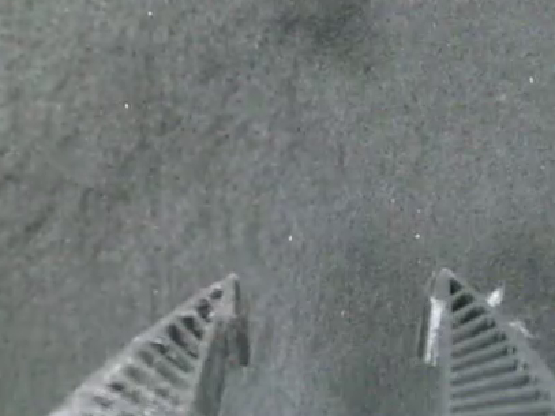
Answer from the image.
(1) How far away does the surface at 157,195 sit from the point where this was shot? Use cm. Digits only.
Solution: 16.5
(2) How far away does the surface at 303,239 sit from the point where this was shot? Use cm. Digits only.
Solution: 15.7
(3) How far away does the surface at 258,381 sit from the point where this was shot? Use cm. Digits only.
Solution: 15.1
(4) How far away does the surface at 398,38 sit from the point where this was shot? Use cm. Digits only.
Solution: 16.7
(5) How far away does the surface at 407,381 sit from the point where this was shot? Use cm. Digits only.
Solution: 14.7
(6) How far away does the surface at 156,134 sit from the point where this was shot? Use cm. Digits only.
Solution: 17.0
